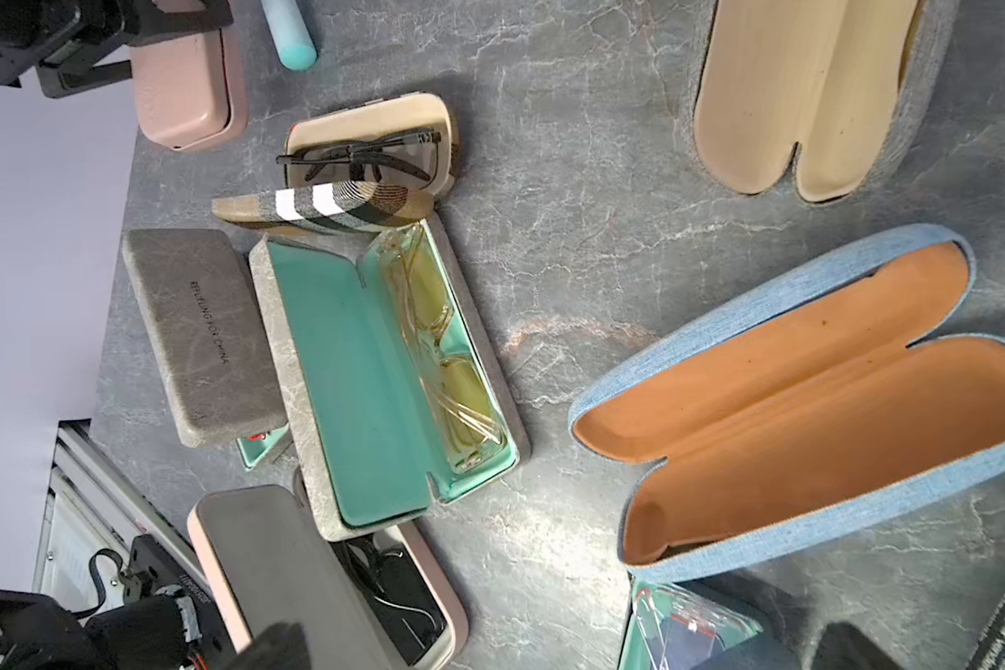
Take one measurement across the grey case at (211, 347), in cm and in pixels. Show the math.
Real size ≈ 15.6 cm
Opposite edges: (174, 228), (239, 437)
Size in the image = √((239 − 174)² + (437 − 228)²) = 219 px
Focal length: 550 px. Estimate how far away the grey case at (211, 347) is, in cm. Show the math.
Depth = focal length × real size / size in the image = 550 × 15.6 / 219 = 39.2 cm
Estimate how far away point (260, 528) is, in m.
0.345
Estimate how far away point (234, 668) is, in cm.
8.3
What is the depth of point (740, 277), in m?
0.252
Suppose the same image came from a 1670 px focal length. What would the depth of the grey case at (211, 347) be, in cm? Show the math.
Depth = focal length × real size / size in the image = 1670 × 15.6 / 219 = 119.0 cm
